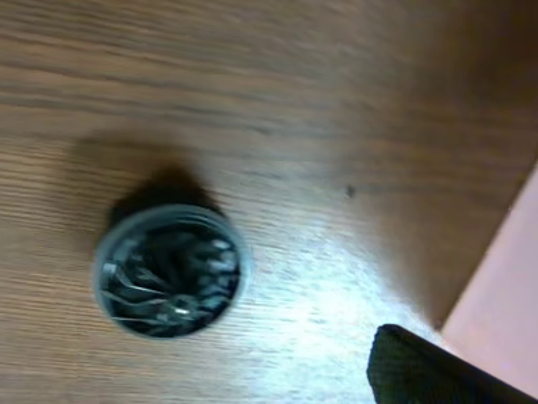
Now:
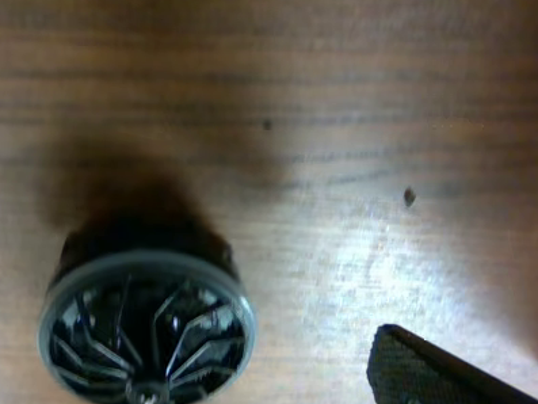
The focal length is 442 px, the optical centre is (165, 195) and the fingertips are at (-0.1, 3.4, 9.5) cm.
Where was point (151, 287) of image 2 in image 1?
[183, 231]
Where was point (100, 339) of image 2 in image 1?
[149, 267]
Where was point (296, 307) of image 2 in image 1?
[269, 271]
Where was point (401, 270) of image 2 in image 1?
[344, 247]
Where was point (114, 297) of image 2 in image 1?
[159, 237]
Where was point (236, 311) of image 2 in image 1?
[239, 255]
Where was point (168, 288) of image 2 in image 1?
[195, 232]
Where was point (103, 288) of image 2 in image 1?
[148, 232]
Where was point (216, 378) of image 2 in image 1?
[222, 306]
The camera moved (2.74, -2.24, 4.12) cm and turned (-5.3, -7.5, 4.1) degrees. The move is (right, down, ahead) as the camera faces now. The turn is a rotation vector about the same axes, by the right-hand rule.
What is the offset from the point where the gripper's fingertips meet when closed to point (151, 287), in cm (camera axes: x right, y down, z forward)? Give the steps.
Same point in image 1: (183, 231)
Lens distortion: small
Without the rotation = (183, 231) rotated by (5.3, 7.5, -4.1) degrees = (243, 187)
Parallax in y = 187 - 287 = -100 px
Pixels from centre = 187 - 195 = -8 px
Depth = (focal length * move down - pixels from centre * move ahead) / parallax = (442 * (-2.24) - (-8) * 4.12) / (-100) = (-990.08 - (-32.96)) / (-100) = -957.12 / (-100) = 9.6 cm
Right of the camera = (x - centre x) * depth / focal length = (151 - 165) * 9.6 / 442 = -0.3 cm
Down from the camera = (y - centre y) * depth / focal length = (287 - 195) * 9.6 / 442 = 2.0 cm
From the fingertips = (right, down, depth) - fingertips = (-0.3, 2.0, 9.6) - (-0.1, 3.4, 9.5) = (-0.2, -1.4, 0.1) cm
Between the fingers? maybe
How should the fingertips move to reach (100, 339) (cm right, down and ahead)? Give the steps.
Same point in image 1: (149, 267)
Lens distortion: small
Without the rotation = (149, 267) rotated by (5.3, 7.5, -4.1) degrees = (211, 225)
Parallax in y = 225 - 339 = -114 px
Pixels from centre = 225 - 195 = 30 px
Depth = (focal length * move down - pixels from centre * move ahead) / parallax = (442 * (-2.24) - 30 * 4.12) / (-114) = (-990.08 - 123.6) / (-114) = -1113.68 / (-114) = 9.8 cm
Right of the camera = (x - centre x) * depth / focal length = (100 - 165) * 9.8 / 442 = -1.4 cm
Down from the camera = (y - centre y) * depth / focal length = (339 - 195) * 9.8 / 442 = 3.2 cm
From the fingertips = (right, down, depth) - fingertips = (-1.4, 3.2, 9.8) - (-0.1, 3.4, 9.5) = (-1.3, -0.2, 0.3) cm
Between the fingers? yes
